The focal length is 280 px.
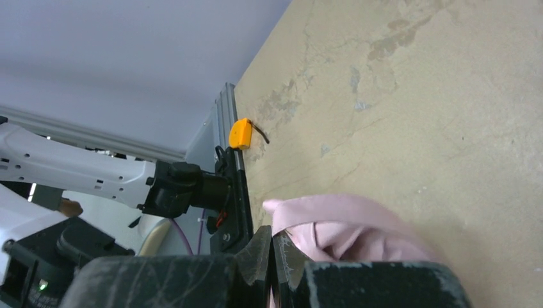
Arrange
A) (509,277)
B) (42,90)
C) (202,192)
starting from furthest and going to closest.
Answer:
(42,90)
(202,192)
(509,277)

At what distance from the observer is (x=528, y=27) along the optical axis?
0.672 ft

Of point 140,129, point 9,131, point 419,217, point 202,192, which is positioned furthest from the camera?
point 140,129

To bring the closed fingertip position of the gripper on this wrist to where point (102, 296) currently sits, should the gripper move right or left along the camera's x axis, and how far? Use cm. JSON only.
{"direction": "left", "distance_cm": 1.7}

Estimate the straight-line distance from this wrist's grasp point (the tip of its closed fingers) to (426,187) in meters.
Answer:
0.16

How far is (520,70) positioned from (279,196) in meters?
0.30

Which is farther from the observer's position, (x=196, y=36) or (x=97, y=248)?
(x=196, y=36)

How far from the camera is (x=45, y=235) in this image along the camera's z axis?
247 millimetres

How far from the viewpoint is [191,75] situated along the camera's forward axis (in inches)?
25.60

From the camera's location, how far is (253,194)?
472 millimetres

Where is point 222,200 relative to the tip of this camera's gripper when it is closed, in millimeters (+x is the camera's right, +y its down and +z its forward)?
(-95, 41, 356)

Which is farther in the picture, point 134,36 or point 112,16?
point 134,36

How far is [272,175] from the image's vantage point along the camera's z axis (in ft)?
1.44

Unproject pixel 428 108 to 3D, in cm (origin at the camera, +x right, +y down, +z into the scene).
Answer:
(14.0, -4.5, 25.4)

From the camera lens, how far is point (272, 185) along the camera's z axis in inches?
16.97

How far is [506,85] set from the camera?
0.21 m

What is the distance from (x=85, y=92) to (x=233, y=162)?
395 mm

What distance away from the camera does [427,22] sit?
276mm

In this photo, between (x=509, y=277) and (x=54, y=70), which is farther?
(x=54, y=70)

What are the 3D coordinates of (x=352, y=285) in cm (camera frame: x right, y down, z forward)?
(0.9, 1.4, 3.1)

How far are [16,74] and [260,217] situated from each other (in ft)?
1.94

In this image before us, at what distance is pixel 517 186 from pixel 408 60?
15.6 cm

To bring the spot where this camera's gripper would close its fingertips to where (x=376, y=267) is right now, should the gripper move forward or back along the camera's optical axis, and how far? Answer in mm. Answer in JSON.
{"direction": "back", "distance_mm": 112}

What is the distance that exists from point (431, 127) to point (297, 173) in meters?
0.19

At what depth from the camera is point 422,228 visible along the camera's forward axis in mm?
231

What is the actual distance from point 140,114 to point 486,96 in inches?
28.12

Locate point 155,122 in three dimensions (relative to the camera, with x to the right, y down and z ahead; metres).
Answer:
(-0.324, -0.093, 0.741)
